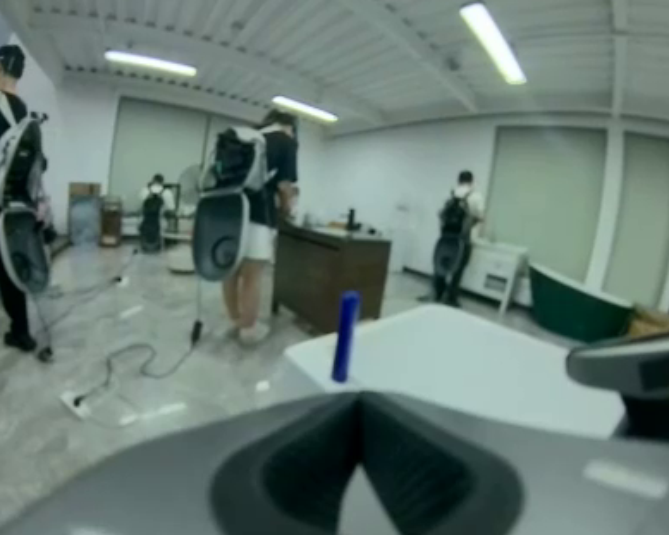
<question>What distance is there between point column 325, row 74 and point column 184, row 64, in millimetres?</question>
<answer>1939 mm</answer>
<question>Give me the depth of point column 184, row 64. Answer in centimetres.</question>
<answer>255 cm</answer>
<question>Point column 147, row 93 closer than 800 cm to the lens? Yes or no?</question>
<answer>yes</answer>
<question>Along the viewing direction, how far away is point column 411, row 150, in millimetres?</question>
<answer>4238 mm</answer>
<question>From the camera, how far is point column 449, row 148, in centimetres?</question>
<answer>372 cm</answer>
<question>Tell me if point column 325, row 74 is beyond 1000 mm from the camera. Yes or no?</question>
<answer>yes</answer>
